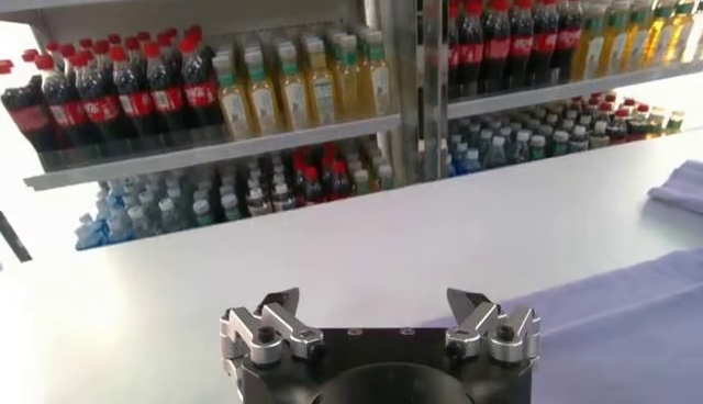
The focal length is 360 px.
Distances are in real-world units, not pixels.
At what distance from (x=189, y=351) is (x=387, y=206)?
0.792ft

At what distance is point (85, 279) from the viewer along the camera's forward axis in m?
0.343

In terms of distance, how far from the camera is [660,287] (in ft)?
0.913

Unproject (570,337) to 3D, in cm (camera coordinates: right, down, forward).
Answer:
(15.0, 9.2, 24.8)

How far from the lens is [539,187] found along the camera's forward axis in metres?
0.420

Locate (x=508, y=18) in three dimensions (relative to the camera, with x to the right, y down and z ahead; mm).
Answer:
(397, -485, 927)

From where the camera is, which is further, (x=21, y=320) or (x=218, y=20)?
(x=218, y=20)

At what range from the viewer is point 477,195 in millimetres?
416

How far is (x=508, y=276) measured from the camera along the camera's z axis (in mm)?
303

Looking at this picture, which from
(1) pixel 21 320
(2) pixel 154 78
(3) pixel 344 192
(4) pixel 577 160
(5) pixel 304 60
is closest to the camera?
(1) pixel 21 320

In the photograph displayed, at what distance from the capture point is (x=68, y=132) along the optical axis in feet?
2.628

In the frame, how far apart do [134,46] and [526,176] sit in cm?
89.9

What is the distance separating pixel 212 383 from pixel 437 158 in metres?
0.770

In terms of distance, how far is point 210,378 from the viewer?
0.792 feet

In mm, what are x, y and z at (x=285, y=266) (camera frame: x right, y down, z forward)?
(-65, 57, 337)

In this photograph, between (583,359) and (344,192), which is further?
(344,192)

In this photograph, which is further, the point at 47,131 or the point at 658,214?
the point at 47,131

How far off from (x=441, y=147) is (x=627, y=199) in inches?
21.08

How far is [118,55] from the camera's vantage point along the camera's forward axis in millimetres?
779

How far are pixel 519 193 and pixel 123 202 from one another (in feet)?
3.380

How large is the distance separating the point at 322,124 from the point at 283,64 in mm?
169

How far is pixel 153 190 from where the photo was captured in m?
0.999

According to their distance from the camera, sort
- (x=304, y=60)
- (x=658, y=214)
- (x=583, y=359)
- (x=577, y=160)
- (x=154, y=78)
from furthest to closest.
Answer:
(x=304, y=60) → (x=154, y=78) → (x=577, y=160) → (x=658, y=214) → (x=583, y=359)
